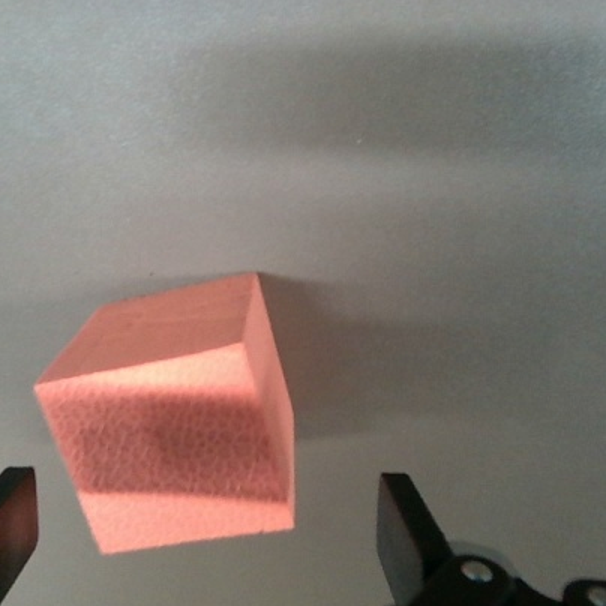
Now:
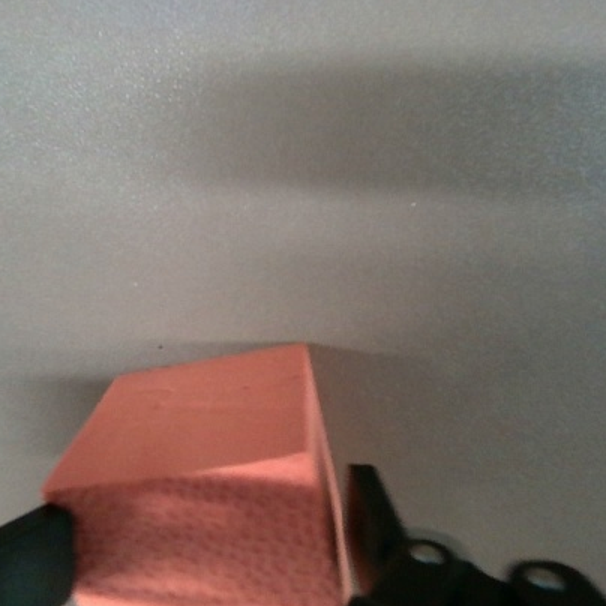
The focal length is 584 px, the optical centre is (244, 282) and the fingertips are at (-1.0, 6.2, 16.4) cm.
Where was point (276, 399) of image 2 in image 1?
[226, 312]
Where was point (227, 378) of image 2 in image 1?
[188, 301]
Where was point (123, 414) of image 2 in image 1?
[103, 331]
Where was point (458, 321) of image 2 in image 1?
[398, 256]
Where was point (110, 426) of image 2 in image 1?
[91, 340]
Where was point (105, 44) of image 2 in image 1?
[94, 13]
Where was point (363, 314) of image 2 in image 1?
[314, 250]
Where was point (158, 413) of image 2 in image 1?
[130, 328]
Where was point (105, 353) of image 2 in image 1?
[93, 289]
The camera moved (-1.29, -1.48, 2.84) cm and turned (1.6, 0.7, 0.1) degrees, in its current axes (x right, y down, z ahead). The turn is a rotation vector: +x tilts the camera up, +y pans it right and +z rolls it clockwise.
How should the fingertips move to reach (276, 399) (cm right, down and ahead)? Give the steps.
Same point in image 1: (226, 312)
Lens distortion: small
Corrected for the turn = (226, 312) rotated by (-1.6, -0.7, -0.1) degrees = (219, 328)
Shift in y = 328 - 399 = -71 px
Pixels from centre = 328 - 282 = 46 px
Depth = (focal length * move down - pixels from centre * move ahead) / shift = (584 * (-1.48) - 46 * 2.84) / (-71) = (-864.32 - 130.64) / (-71) = -994.96 / (-71) = 14.0 cm
Right of the camera = (x - centre x) * depth / focal length = (276 - 244) * 14.0 / 584 = 0.8 cm
Down from the camera = (y - centre y) * depth / focal length = (399 - 282) * 14.0 / 584 = 2.8 cm
Offset = (right, down, depth) - fingertips = (0.8, 2.8, 14.0) - (-1.0, 6.2, 16.4) = (1.8, -3.4, -2.4) cm
Between the fingers? no
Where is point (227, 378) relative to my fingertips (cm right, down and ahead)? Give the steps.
Same point in image 1: (188, 301)
Lens distortion: small
Corrected for the turn = (188, 301) rotated by (-1.6, -0.7, -0.1) degrees = (181, 317)
Shift in y = 317 - 378 = -61 px
Pixels from centre = 317 - 282 = 35 px
Depth = (focal length * move down - pixels from centre * move ahead) / shift = (584 * (-1.48) - 35 * 2.84) / (-61) = (-864.32 - 99.4) / (-61) = -963.72 / (-61) = 15.8 cm
Right of the camera = (x - centre x) * depth / focal length = (227 - 244) * 15.8 / 584 = -0.5 cm
Down from the camera = (y - centre y) * depth / focal length = (378 - 282) * 15.8 / 584 = 2.6 cm
Offset = (right, down, depth) - fingertips = (-0.5, 2.6, 15.8) - (-1.0, 6.2, 16.4) = (0.5, -3.6, -0.6) cm
Between the fingers? no
